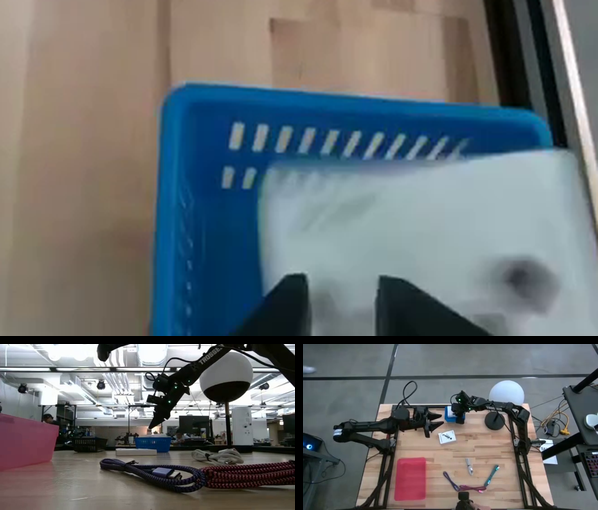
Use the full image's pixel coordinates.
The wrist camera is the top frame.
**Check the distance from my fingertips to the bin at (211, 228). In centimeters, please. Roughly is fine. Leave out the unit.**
10

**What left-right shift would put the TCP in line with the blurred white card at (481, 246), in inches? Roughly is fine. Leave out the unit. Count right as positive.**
2

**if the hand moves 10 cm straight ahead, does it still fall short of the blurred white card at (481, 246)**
no

